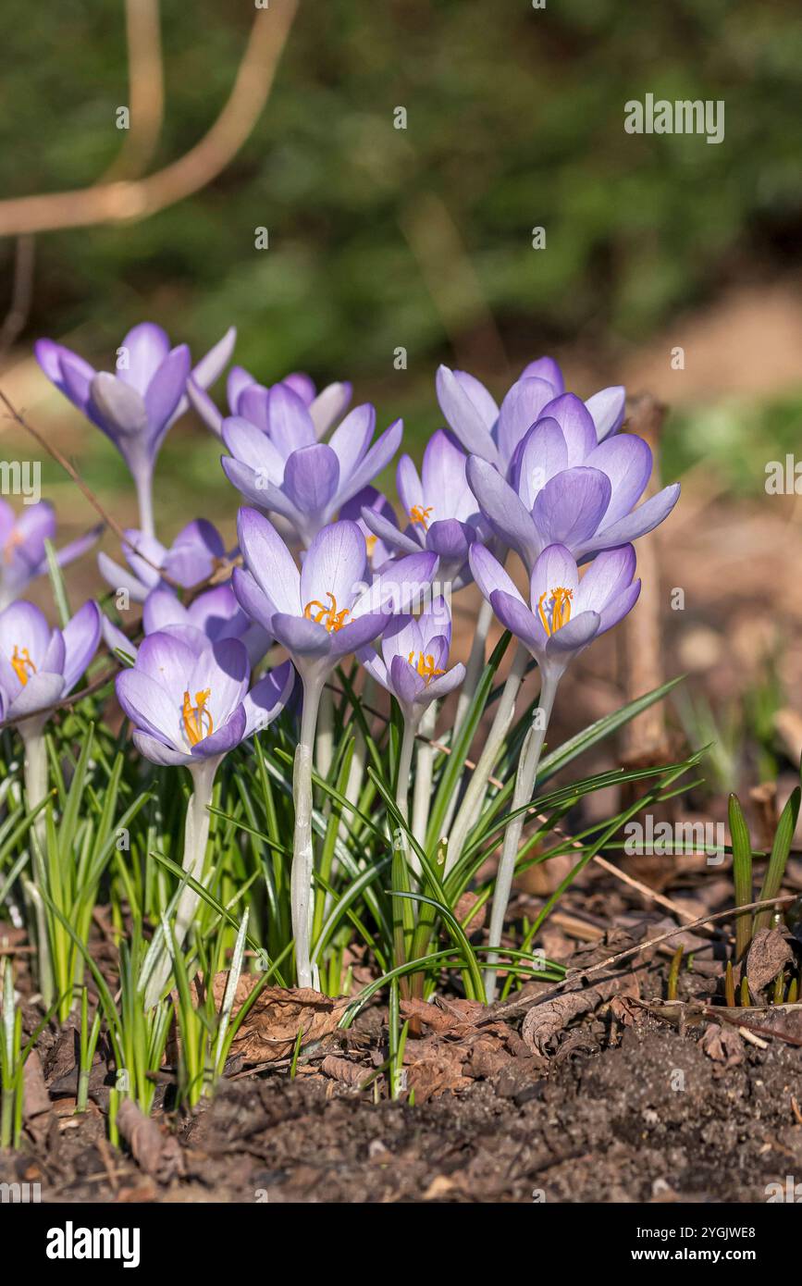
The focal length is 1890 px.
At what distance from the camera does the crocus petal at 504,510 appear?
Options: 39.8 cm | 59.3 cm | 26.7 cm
39.8 cm
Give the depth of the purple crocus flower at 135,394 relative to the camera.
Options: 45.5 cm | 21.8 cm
45.5 cm
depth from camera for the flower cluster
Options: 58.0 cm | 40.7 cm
40.7 cm
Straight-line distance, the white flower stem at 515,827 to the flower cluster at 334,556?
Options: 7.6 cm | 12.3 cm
7.6 cm
